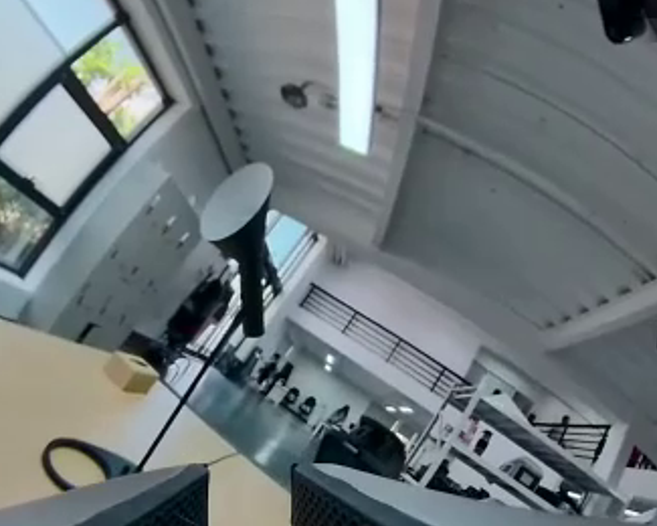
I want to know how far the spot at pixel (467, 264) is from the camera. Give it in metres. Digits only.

2.752

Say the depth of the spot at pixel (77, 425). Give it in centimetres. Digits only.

40.4

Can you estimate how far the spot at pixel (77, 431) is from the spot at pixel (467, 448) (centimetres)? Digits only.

244.5

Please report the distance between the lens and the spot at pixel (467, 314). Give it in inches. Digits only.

110.4

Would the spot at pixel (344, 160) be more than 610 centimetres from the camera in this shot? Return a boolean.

False

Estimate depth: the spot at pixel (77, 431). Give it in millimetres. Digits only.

388

